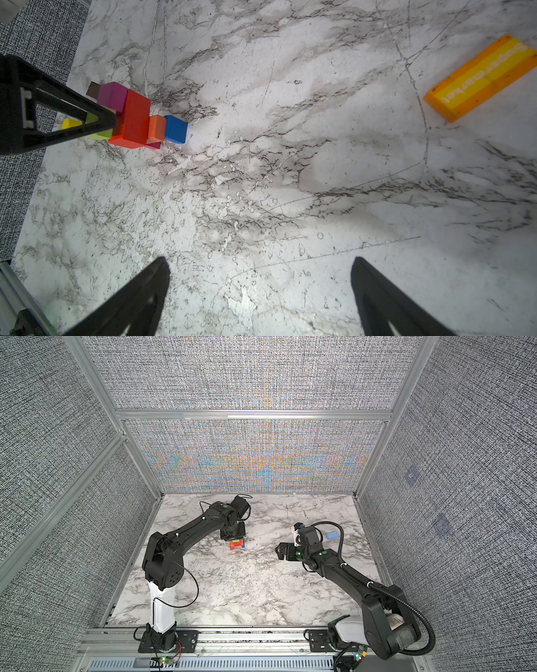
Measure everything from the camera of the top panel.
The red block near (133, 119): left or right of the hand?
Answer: left
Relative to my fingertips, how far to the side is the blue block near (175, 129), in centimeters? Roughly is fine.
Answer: 11cm to the left
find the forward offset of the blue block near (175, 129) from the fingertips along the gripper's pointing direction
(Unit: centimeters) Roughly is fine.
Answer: 19cm
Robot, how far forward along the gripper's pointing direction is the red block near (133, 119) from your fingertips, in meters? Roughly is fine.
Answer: 0.16m
